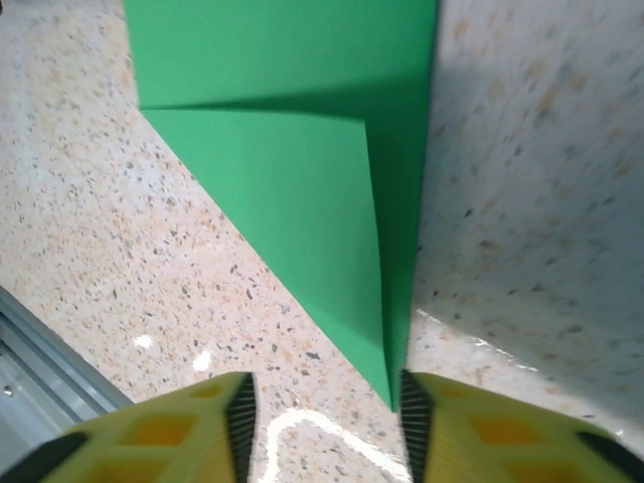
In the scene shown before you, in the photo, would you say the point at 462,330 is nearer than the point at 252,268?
Yes

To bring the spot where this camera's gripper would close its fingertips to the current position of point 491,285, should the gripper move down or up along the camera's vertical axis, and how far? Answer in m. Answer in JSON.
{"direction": "up", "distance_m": 0.024}

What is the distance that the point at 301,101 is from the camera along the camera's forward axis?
11.8cm

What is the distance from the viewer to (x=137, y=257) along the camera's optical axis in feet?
0.616

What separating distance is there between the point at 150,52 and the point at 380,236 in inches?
4.35

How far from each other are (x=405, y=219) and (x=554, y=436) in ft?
0.206

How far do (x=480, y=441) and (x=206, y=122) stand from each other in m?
0.127

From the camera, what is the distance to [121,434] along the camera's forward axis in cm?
6.4

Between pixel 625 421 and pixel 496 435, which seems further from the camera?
pixel 625 421

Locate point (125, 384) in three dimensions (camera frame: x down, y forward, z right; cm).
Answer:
(8.0, 22.4, -11.4)

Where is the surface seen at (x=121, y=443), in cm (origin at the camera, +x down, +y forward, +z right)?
(3.1, 6.2, -3.2)

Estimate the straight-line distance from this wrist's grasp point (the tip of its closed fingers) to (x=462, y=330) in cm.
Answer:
4.3

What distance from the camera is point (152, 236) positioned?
0.178 metres

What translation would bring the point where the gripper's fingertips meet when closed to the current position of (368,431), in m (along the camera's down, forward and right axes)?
(0.030, 0.044, 0.014)

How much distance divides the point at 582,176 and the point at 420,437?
6.7 cm

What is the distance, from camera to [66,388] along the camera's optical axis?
270 mm

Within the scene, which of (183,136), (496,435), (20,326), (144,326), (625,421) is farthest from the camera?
(20,326)

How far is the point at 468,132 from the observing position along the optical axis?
98 millimetres

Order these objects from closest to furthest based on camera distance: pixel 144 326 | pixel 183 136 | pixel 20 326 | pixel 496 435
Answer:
1. pixel 496 435
2. pixel 183 136
3. pixel 144 326
4. pixel 20 326

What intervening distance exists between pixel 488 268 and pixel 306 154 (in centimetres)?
6.1

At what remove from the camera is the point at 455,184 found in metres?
0.103

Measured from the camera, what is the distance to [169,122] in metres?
0.148

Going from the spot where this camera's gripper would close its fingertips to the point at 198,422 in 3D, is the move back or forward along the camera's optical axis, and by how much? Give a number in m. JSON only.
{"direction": "back", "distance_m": 0.025}

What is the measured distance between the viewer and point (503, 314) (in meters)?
0.104

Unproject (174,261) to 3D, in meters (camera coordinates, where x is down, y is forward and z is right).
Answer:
(0.007, 0.173, -0.065)

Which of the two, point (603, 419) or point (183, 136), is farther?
point (183, 136)

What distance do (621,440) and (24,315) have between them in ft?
1.127
